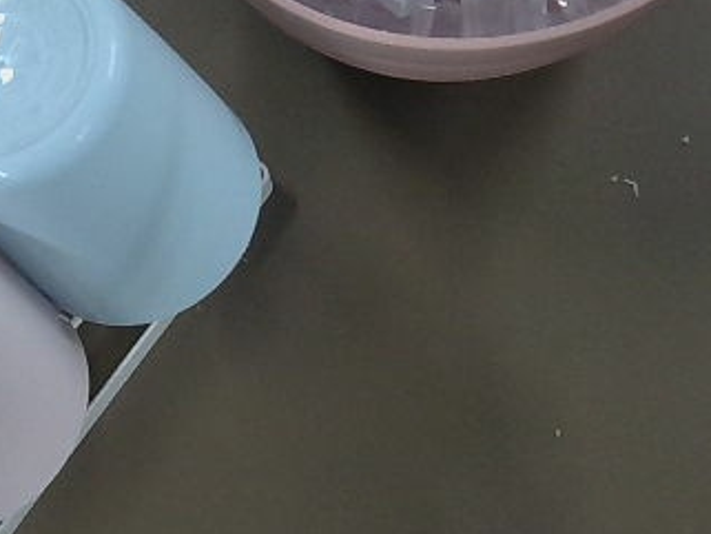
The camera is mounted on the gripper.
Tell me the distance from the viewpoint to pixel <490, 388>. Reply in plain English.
That's 35.9 centimetres.
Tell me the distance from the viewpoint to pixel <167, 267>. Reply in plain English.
That's 26.2 centimetres.
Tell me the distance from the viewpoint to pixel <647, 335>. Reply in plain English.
That's 36.3 centimetres.
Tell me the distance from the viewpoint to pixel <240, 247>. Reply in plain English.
That's 28.0 centimetres.
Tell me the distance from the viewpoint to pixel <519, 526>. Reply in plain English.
That's 34.9 centimetres.
